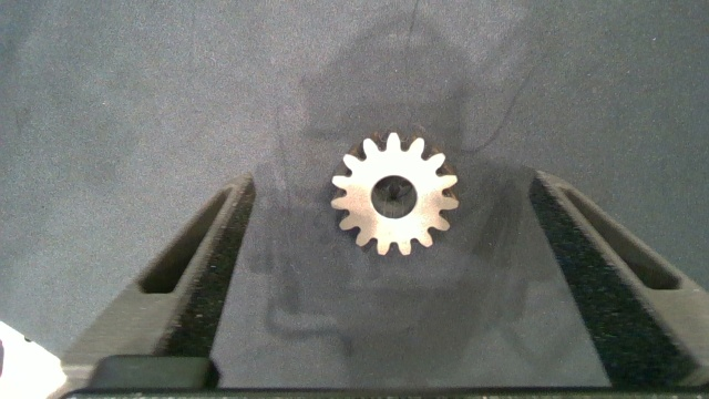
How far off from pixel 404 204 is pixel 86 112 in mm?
133

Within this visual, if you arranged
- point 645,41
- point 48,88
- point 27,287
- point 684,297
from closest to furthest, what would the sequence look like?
point 684,297 → point 645,41 → point 48,88 → point 27,287

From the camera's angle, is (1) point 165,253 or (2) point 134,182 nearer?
(1) point 165,253

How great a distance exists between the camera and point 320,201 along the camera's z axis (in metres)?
0.147

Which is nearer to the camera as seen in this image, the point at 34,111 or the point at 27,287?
the point at 34,111

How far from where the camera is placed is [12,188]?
0.158 metres

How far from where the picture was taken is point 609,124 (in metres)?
0.128

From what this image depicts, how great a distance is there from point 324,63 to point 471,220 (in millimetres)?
82

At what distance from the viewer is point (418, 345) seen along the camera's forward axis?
164mm

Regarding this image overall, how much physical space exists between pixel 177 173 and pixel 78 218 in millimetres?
55

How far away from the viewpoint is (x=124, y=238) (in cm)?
16.0

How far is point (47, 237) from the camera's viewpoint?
0.164m

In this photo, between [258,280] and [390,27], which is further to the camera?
[258,280]

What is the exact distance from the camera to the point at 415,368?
0.549 feet

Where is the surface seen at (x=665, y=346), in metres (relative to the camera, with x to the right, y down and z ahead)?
(0.057, 0.028, 0.067)

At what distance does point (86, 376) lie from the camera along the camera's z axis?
6.1 centimetres

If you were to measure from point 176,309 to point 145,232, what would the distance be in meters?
0.105

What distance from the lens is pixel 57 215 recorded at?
6.31 inches

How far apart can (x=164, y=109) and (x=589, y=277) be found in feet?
0.507

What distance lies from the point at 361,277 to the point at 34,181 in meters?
0.149

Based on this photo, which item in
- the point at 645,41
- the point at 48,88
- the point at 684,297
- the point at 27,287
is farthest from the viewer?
the point at 27,287

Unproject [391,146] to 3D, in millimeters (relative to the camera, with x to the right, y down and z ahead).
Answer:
(11, -18, 121)

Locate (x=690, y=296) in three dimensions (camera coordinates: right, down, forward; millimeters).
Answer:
(68, 20, 74)
